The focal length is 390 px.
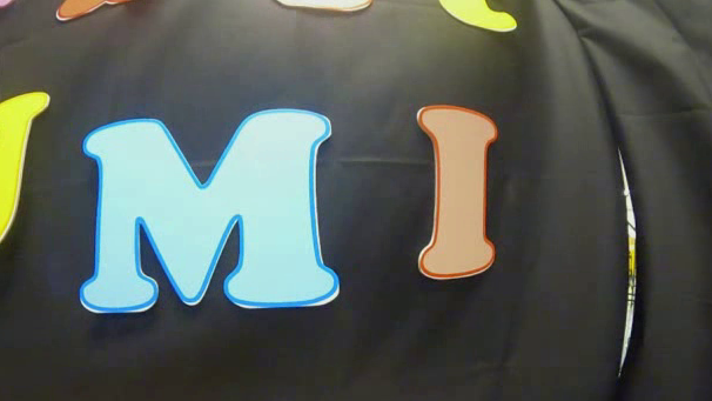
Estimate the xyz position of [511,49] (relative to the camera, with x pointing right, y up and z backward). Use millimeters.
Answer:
(328, 376, -678)

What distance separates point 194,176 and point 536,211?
56.9cm

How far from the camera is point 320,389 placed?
0.48 m

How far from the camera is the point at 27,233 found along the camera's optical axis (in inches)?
15.07

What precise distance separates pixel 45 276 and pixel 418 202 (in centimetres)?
55.8

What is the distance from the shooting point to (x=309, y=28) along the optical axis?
1.852 ft

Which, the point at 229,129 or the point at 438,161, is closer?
the point at 229,129

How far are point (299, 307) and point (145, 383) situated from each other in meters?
0.26

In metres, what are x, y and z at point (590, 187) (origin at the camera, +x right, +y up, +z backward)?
(0.467, 0.063, -0.646)

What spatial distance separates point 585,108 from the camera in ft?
2.27

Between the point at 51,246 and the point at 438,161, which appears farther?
the point at 438,161

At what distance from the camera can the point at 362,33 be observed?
0.59 meters

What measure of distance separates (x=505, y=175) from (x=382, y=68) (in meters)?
0.29

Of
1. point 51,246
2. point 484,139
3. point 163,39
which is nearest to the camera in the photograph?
point 51,246

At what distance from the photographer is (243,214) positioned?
463 mm

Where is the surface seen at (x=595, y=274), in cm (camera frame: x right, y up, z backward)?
(47.5, -12.5, -61.6)

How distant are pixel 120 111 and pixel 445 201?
50.8cm

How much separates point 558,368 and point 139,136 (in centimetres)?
84.5

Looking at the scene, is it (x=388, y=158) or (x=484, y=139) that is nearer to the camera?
(x=388, y=158)

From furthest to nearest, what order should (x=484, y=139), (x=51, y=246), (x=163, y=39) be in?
(x=484, y=139) → (x=163, y=39) → (x=51, y=246)

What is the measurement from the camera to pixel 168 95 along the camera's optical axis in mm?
482

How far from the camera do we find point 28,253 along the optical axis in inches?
14.88

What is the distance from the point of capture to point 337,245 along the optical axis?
1.638 feet
